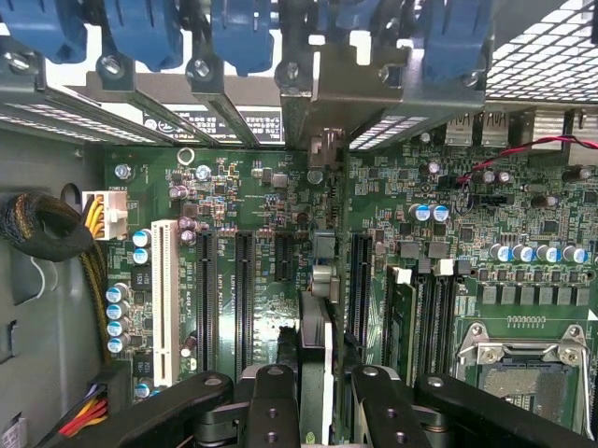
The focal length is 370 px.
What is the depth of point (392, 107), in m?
0.09
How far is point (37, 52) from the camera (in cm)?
8.1
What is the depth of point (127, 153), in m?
0.19
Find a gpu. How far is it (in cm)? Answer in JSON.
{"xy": [314, 355], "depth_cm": 12.6}
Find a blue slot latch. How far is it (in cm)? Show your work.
Location: (244, 37)
Edges: (212, 38), (273, 38)
Apparent size = 273 − 212 = 61 px
Real size ≈ 1.2 cm
Depth = focal length × real size / apparent size = 370 × 1.2 / 61 = 7.3 cm
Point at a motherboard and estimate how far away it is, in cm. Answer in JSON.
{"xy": [281, 187], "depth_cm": 19.2}
